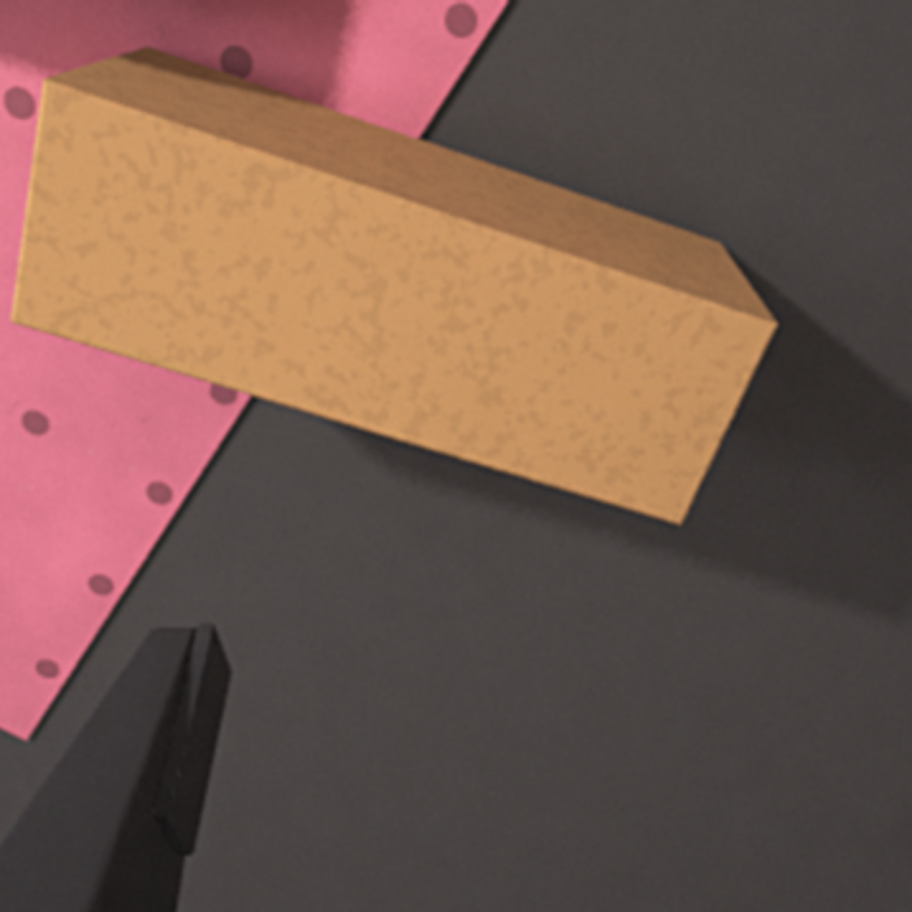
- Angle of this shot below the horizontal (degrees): 64
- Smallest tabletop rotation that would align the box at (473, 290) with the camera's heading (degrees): 77
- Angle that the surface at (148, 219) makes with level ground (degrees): 0
